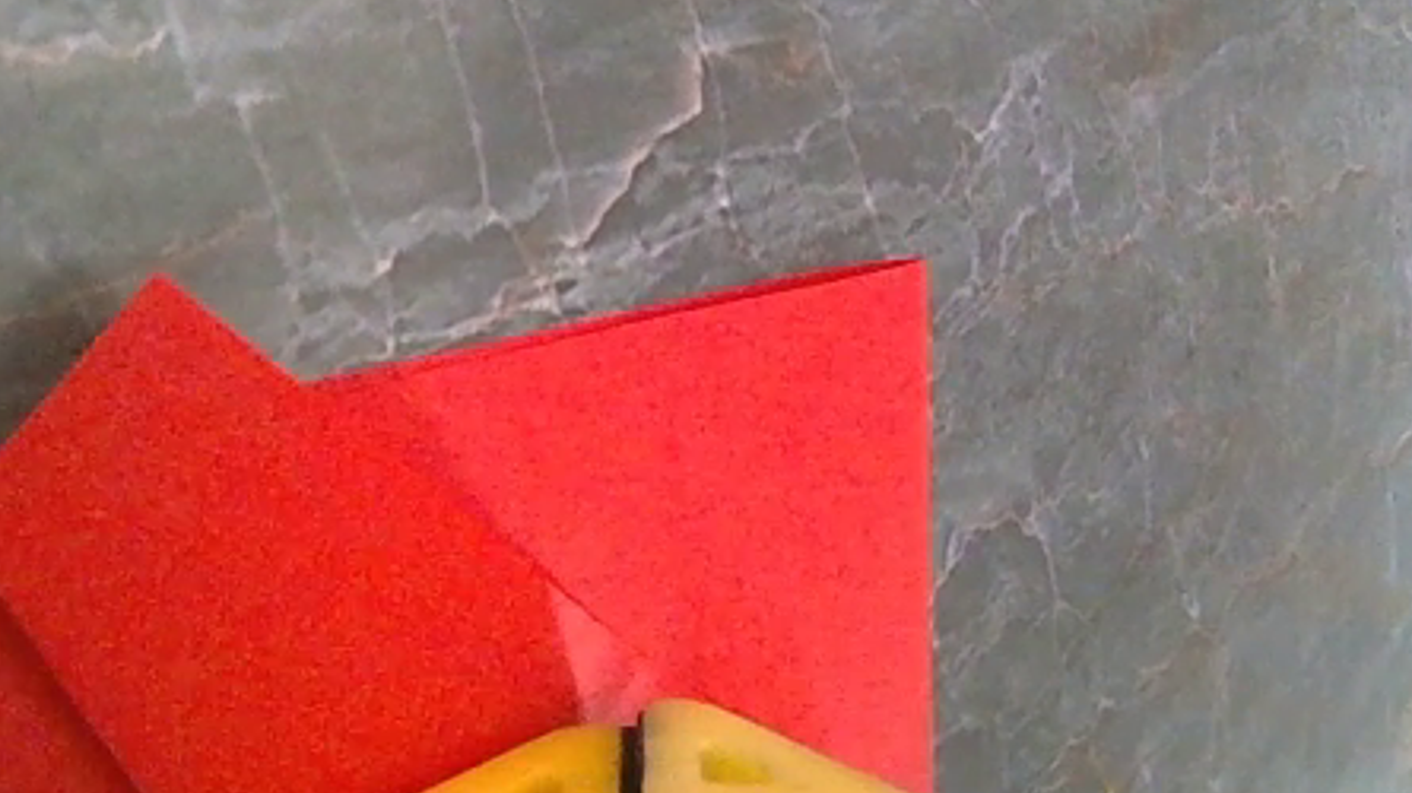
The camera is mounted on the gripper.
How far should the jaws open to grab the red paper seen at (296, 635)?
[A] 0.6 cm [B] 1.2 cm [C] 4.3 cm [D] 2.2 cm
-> D
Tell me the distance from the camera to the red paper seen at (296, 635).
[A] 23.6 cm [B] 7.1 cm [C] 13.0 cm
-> B
